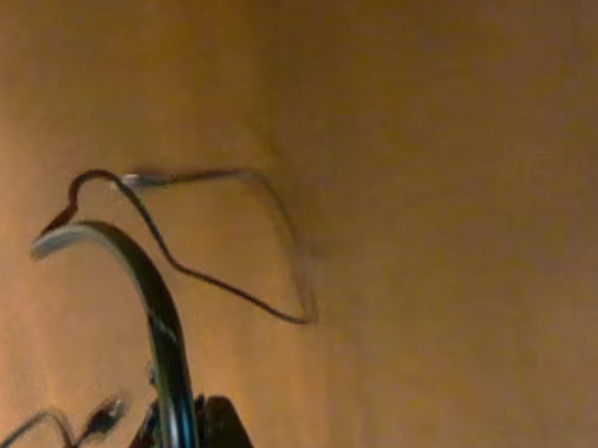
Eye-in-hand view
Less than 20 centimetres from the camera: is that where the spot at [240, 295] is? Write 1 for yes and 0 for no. 0
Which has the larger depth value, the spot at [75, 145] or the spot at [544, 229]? the spot at [544, 229]
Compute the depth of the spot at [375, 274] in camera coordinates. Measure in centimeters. 45.7 centimetres
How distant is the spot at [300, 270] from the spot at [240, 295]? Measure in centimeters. 4.7 centimetres
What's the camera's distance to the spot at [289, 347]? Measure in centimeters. 43.8 centimetres
